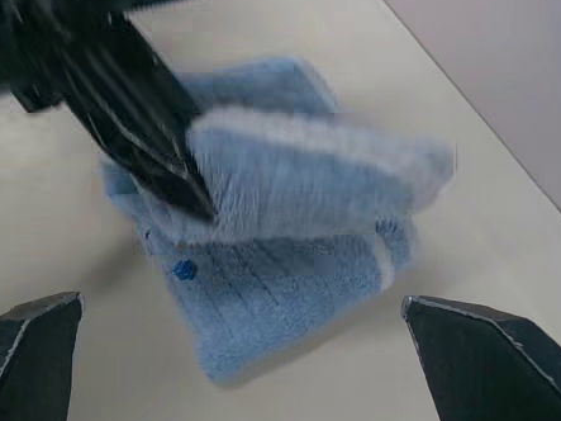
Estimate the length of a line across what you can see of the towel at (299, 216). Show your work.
True size ≈ 14.4 cm
Endpoints: (215, 73), (352, 304)
Size in the image = √((352 − 215)² + (304 − 73)²) = 269 px
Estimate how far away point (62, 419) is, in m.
0.087
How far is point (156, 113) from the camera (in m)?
0.157
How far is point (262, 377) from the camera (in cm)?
22.6
